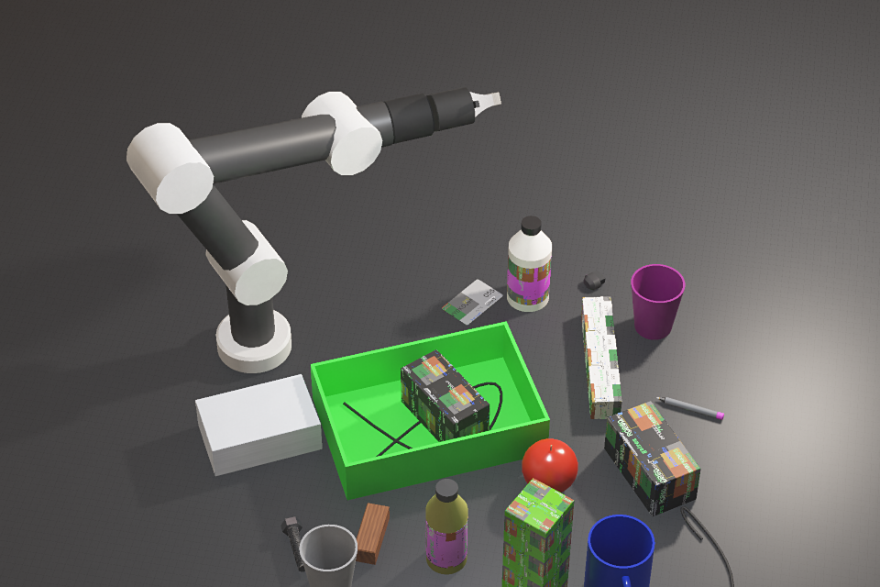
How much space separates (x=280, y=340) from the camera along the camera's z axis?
2.988m

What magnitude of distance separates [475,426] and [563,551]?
31.0 centimetres

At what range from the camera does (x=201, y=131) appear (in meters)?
3.371

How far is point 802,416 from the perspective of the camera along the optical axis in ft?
9.617

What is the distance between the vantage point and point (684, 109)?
3412mm

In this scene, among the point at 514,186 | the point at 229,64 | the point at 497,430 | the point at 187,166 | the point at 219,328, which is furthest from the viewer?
the point at 229,64

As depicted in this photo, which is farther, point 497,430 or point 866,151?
point 866,151

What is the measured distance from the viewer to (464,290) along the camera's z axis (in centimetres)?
311.0

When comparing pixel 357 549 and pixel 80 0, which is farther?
pixel 80 0

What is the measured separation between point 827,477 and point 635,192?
64.2 centimetres

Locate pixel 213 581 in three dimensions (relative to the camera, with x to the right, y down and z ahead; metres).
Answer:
(-0.310, 0.394, 2.724)

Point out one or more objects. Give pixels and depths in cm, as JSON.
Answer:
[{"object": "cup", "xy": [655, 299], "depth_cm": 305.6}, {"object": "bolt", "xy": [294, 537], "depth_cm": 275.4}]

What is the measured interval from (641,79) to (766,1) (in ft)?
1.079

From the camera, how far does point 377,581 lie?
2725mm

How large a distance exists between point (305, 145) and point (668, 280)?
606 mm

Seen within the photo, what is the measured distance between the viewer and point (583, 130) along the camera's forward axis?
3.374 meters

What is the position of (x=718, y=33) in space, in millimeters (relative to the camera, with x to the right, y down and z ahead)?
(497, -464, 3557)

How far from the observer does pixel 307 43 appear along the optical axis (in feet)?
11.600
